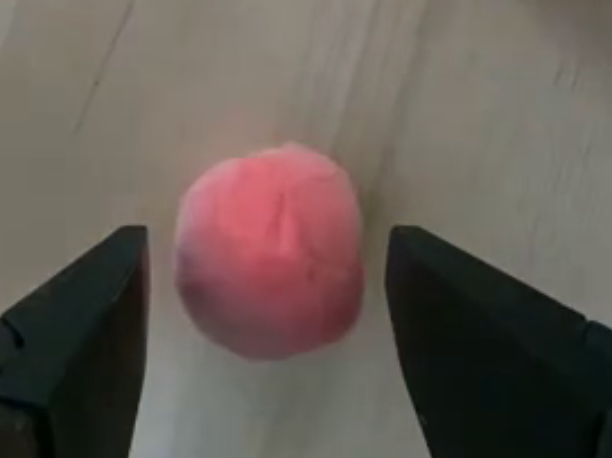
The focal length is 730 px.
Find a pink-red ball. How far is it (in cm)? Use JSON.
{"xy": [267, 249], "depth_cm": 10.8}
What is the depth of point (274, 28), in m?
0.123
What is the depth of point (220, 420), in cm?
13.0
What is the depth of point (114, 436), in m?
0.084
